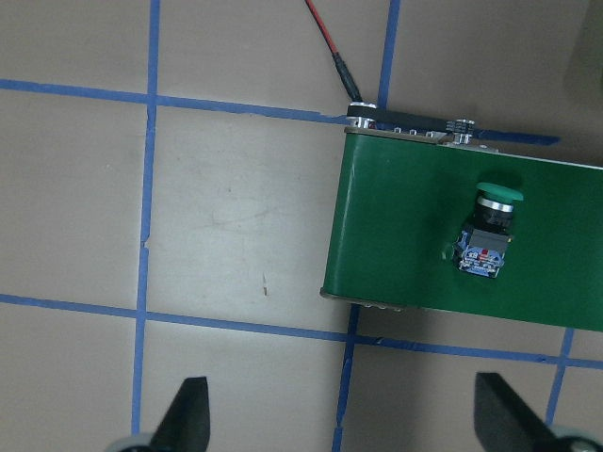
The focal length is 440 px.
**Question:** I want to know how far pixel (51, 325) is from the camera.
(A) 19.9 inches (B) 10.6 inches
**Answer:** A

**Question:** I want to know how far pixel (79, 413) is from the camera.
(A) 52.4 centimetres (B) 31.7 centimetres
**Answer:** A

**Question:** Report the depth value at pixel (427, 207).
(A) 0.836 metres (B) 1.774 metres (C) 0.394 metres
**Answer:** C

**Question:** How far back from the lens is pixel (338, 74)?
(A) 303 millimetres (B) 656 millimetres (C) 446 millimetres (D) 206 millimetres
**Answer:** C

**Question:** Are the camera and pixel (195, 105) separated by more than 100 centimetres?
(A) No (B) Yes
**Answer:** A

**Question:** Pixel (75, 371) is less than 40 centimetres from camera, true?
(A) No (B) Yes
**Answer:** A

